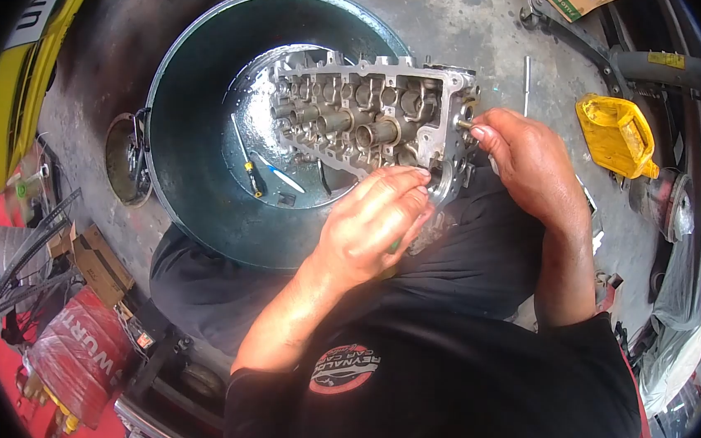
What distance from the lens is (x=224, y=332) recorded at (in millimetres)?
354

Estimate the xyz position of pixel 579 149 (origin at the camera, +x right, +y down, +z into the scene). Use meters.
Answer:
(0.781, -0.238, 0.577)

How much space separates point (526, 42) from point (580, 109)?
0.277m

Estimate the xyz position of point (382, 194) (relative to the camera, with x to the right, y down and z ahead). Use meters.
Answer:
(0.025, -0.019, 0.203)

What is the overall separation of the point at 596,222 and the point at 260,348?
102.5cm

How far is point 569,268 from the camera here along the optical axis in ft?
0.594

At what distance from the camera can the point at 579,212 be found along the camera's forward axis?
0.155m

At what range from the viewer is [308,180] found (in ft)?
2.218

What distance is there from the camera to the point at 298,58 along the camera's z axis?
46.7cm

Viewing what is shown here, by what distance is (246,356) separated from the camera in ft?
0.950

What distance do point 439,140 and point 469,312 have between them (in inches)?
9.92

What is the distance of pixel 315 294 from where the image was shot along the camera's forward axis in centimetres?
25.9

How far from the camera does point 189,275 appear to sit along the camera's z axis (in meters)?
0.350

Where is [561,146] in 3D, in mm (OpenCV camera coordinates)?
(195, -68, 169)

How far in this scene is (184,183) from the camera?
0.519m

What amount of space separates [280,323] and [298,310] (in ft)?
0.118

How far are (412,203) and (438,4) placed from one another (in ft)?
2.154

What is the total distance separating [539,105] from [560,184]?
2.072 feet
